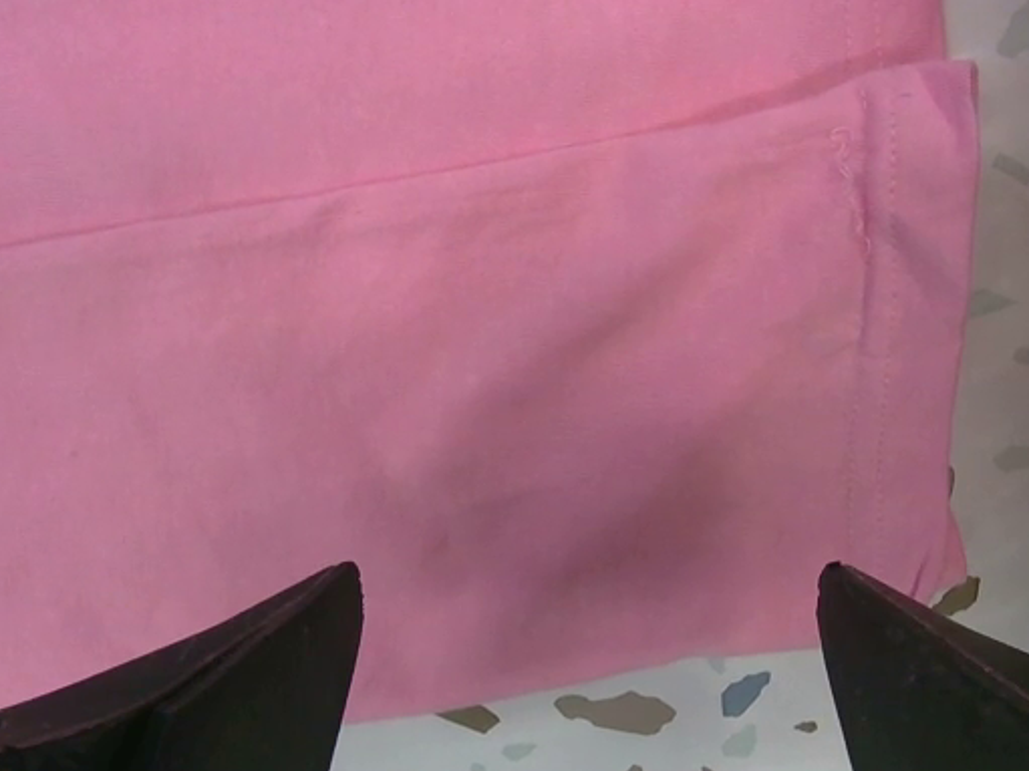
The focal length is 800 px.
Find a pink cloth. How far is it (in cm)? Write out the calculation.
Position in the image: (591, 393)
Opposite edges: (414, 176), (506, 695)
Size in pixels = sqrt((506 - 414)**2 + (695 - 176)**2) = 527 px
True size ~ 12.3 cm
Distance from the camera = focal length * true size / size in pixels = 800 * 12.3 / 527 = 18.7 cm
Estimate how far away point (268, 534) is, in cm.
18.1
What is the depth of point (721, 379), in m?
0.184
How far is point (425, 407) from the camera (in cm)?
17.7
